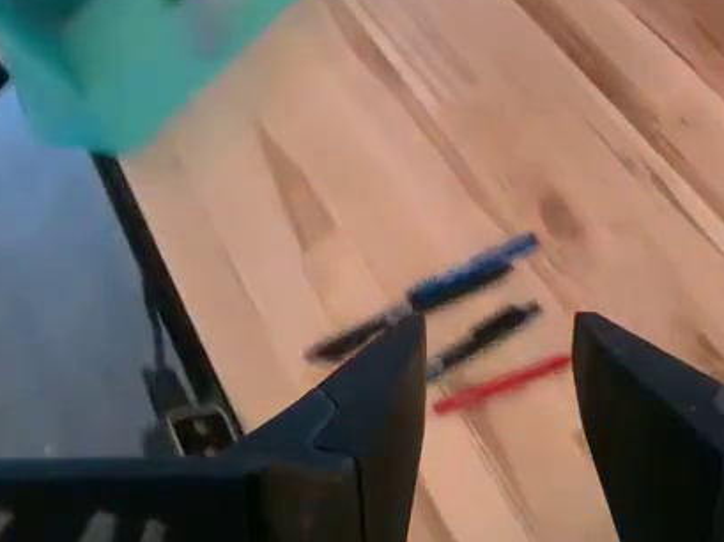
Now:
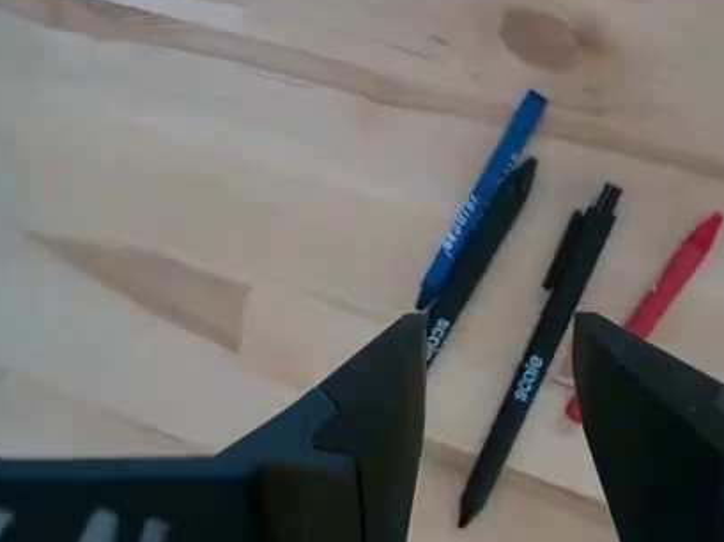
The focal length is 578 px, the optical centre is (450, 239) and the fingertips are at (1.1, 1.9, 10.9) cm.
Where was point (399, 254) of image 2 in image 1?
[416, 264]
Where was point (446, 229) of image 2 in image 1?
[445, 267]
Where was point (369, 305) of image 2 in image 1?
[387, 282]
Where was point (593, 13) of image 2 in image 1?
[587, 222]
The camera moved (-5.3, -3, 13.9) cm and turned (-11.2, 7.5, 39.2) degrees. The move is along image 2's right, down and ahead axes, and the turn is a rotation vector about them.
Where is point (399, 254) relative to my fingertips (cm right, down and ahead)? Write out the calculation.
In image 1: (416, 264)
Lens distortion: small
Without the rotation = (416, 264) rotated by (11.2, -7.5, -39.2) degrees = (331, 200)
Parallax in x = 331 - 399 = -68 px
Pixels from centre = 331 - 450 = -119 px
Depth = (focal length · move right - pixels from centre · move ahead) / parallax = (578 · (-5.3) - (-119) · 13.9) / (-68) = (-3063.4 - (-1654.1)) / (-68) = -1409.3 / (-68) = 20.7 cm
Right of the camera = (x - centre x) · depth / focal length = (399 - 450) · 20.7 / 578 = -1.8 cm
Down from the camera = (y - centre y) · depth / focal length = (254 - 239) · 20.7 / 578 = 0.5 cm
From the fingertips = (right, down, depth) - fingertips = (-1.8, 0.5, 20.7) - (1.1, 1.9, 10.9) = (-2.9, -1.4, 9.8) cm
Between the fingers? no
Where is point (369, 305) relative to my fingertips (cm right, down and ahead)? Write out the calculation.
In image 1: (387, 282)
Lens distortion: small
Without the rotation = (387, 282) rotated by (11.2, -7.5, -39.2) degrees = (320, 233)
Parallax in y = 233 - 305 = -72 px
Pixels from centre = 233 - 239 = -6 px
Depth = (focal length · move down - pixels from centre · move ahead) / parallax = (578 · (-3) - (-6) · 13.9) / (-72) = (-1734 - (-83.4)) / (-72) = -1650.6 / (-72) = 22.9 cm
Right of the camera = (x - centre x) · depth / focal length = (369 - 450) · 22.9 / 578 = -3.2 cm
Down from the camera = (y - centre y) · depth / focal length = (305 - 239) · 22.9 / 578 = 2.6 cm
From the fingertips = (right, down, depth) - fingertips = (-3.2, 2.6, 22.9) - (1.1, 1.9, 10.9) = (-4.3, 0.7, 12.0) cm
Between the fingers? no
